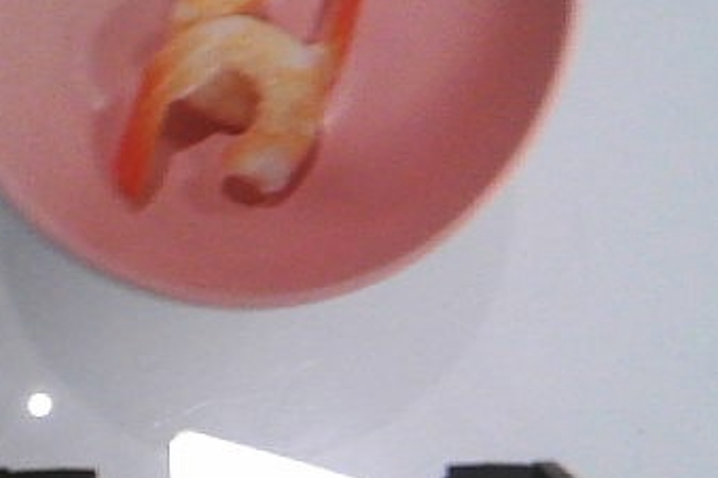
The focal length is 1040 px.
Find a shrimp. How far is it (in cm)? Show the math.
Pixel: (263, 81)
Edges: (163, 45), (324, 103)
Apparent size = √((324 - 163)² + (103 - 45)²) = 171 px
Actual size ≈ 4.2 cm
Depth = focal length × actual size / apparent size = 1040 × 4.2 / 171 = 25.5 cm
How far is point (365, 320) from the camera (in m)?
0.28
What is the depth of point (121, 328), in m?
0.27
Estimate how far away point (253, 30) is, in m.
0.26
